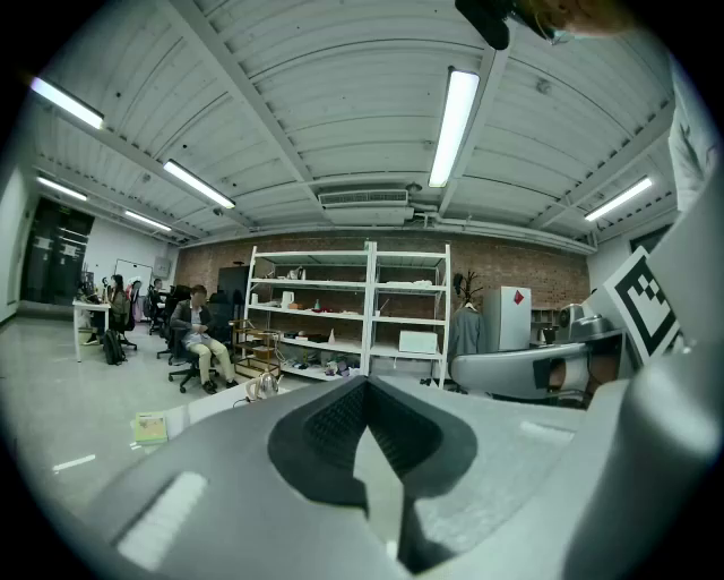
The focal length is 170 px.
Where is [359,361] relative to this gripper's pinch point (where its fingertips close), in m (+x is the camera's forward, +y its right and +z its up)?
(2.306, -0.087, -0.971)

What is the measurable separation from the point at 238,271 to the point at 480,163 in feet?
12.92

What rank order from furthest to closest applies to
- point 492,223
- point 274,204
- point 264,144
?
1. point 274,204
2. point 492,223
3. point 264,144

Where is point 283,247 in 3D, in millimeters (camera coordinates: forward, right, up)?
(3028, -1546, 858)

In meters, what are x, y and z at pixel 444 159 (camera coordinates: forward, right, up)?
(1.200, 0.698, 1.173)

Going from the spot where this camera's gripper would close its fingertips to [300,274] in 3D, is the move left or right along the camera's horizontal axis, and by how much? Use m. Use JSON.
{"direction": "left", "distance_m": 0.944}

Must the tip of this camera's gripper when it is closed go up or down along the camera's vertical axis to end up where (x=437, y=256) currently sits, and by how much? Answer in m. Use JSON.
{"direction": "up", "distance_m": 0.489}

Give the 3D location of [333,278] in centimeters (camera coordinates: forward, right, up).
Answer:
(277.3, -51.6, 23.6)

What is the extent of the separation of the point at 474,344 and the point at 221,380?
126.67 inches

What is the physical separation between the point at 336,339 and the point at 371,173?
7.695 ft

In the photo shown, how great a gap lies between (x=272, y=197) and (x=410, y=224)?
2.30 m

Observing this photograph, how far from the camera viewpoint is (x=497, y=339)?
184.6 cm

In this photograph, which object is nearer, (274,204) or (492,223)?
(492,223)

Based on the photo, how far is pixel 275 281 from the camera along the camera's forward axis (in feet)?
7.43

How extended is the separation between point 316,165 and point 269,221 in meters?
2.00

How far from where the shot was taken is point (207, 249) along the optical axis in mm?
3450

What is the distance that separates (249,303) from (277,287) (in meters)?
0.62

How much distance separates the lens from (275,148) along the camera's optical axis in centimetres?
130.0

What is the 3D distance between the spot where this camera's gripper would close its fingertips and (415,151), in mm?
2177

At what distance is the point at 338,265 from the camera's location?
9.088 ft

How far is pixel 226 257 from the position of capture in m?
3.27

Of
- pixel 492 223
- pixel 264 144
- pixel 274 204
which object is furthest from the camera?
pixel 274 204

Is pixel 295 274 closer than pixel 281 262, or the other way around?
pixel 295 274

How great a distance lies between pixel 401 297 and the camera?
101.41 inches

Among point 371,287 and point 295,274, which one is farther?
point 295,274

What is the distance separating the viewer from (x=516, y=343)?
175.2cm

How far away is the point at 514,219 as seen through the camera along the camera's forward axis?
231.5cm
